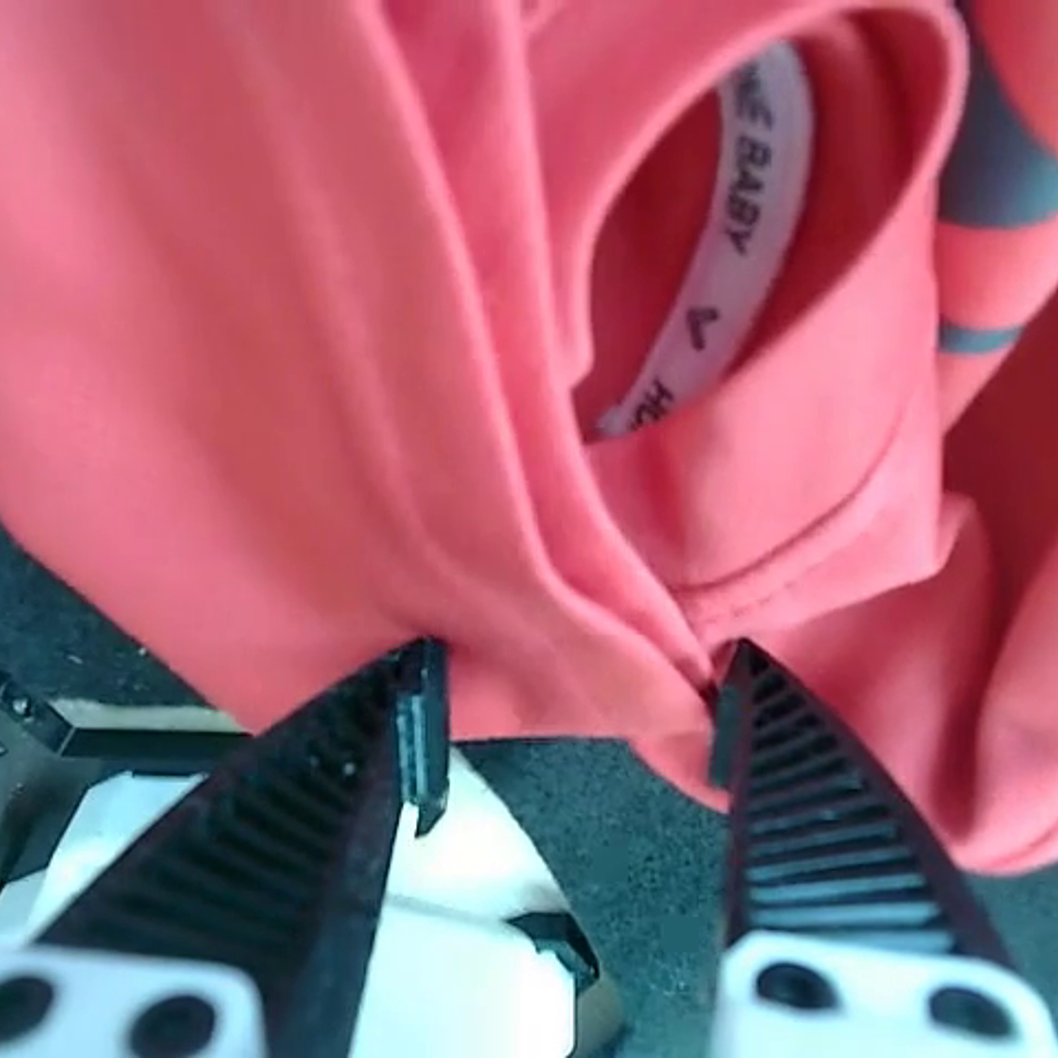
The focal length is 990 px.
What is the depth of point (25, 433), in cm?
13.0
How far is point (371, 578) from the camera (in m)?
0.14
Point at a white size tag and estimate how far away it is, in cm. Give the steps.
Pixel: (763, 98)
Edge pixels: (666, 412), (795, 51)
Apparent span = sqrt((795 - 666)^2 + (412 - 51)^2) = 383 px
Physical span: about 4.2 cm
Distance = focal length * physical span / apparent span = 990 * 4.2 / 383 = 10.9 cm
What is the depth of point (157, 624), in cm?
14.5
